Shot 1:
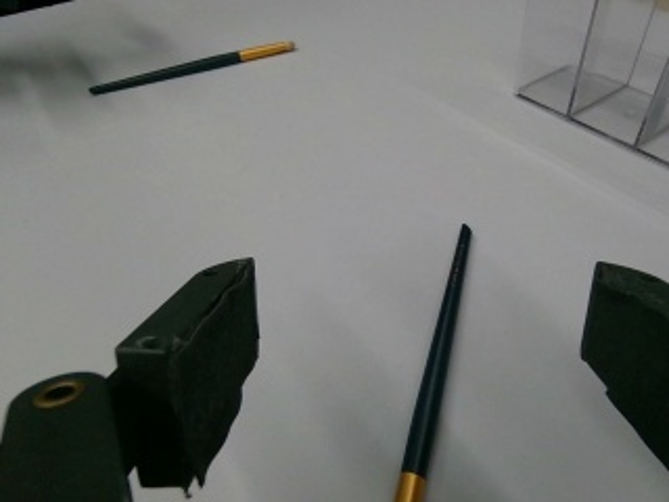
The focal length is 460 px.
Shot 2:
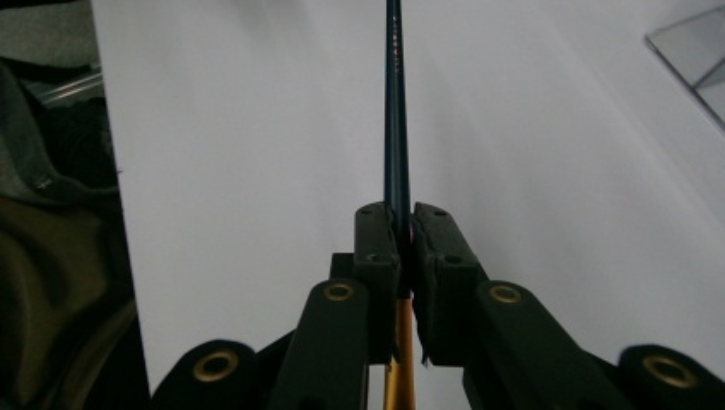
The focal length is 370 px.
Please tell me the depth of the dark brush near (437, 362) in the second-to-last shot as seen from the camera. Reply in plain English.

Close to 154 mm.

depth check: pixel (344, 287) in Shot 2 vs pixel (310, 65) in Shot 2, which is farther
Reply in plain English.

The farther one is pixel (310, 65) in Shot 2.

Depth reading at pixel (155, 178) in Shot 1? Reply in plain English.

It's 263 mm away.

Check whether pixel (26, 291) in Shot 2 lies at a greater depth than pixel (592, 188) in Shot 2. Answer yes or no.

Yes

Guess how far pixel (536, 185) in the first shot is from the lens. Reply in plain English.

213 mm or so.

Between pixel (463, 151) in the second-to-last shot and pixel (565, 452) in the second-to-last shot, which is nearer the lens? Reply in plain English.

Pixel (565, 452) in the second-to-last shot, by the look of it.

